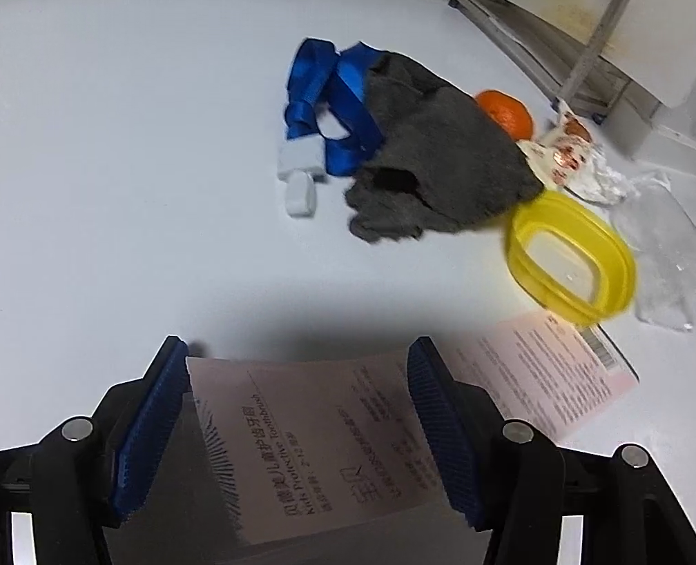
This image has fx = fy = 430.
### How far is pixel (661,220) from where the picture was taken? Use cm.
Roughly 22.6 cm.

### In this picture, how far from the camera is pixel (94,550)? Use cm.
Pixel (94,550) sits about 4.5 cm away.

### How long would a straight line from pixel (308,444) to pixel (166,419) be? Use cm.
approx 4.7 cm

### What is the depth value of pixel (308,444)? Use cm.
That's 12.2 cm.

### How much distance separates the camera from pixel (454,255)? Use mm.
Pixel (454,255) sits about 184 mm away.

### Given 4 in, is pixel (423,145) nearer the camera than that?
no

